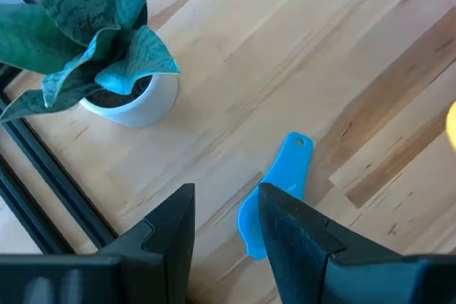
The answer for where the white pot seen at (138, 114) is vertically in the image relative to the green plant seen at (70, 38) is down.
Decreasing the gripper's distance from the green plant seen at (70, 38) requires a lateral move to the left.
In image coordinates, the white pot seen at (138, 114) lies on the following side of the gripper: left.
